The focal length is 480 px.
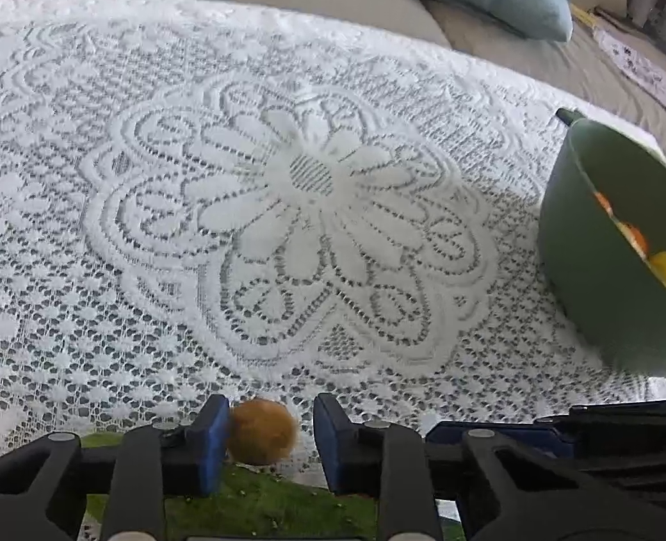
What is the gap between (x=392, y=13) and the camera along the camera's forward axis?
577 mm

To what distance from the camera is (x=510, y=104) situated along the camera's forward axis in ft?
1.58

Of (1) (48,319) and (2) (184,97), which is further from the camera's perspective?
(2) (184,97)

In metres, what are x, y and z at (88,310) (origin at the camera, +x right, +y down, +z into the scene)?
(-0.107, 0.017, 0.190)

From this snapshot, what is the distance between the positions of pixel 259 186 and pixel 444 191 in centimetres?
13.2

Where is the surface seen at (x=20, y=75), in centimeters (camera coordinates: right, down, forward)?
(-22.7, -15.1, 27.9)

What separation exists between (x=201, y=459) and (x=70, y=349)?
0.11 metres

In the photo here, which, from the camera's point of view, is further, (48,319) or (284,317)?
(284,317)

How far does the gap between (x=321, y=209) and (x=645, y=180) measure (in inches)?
11.16

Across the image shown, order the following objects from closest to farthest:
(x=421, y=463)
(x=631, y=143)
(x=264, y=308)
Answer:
(x=421, y=463), (x=264, y=308), (x=631, y=143)

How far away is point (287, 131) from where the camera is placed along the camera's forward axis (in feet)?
1.01

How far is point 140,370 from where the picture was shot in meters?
0.18

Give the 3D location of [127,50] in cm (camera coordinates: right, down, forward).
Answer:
(-16.0, -18.1, 33.2)

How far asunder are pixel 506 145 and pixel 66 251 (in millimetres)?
369

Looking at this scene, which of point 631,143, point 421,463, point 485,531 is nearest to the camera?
point 485,531

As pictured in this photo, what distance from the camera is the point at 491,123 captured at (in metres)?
0.43

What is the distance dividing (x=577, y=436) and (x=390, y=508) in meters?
0.12

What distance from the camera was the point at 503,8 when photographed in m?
0.65

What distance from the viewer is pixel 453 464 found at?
0.313ft

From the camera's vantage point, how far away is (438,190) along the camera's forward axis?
1.061 ft

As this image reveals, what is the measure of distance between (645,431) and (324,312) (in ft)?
0.51

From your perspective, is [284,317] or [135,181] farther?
[135,181]

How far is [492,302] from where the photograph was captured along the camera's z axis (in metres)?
0.27
